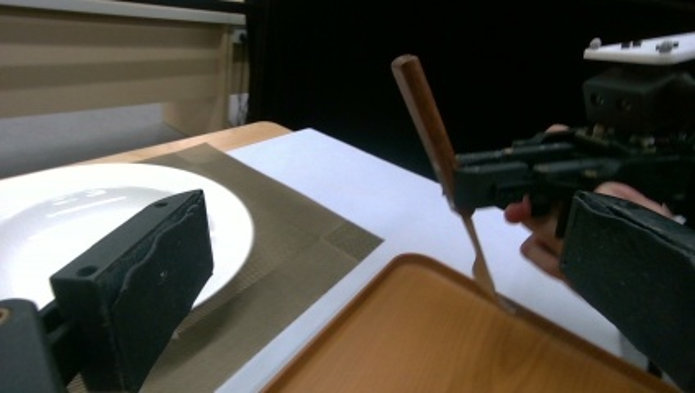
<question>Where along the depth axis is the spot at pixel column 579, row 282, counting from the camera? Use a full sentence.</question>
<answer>From the look of it, the spot at pixel column 579, row 282 is 8.6 cm from the camera.</answer>
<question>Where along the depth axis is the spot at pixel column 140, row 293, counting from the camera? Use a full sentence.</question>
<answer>From the look of it, the spot at pixel column 140, row 293 is 6.3 cm from the camera.</answer>
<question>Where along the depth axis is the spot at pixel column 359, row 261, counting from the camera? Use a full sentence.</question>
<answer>From the look of it, the spot at pixel column 359, row 261 is 35.4 cm from the camera.</answer>
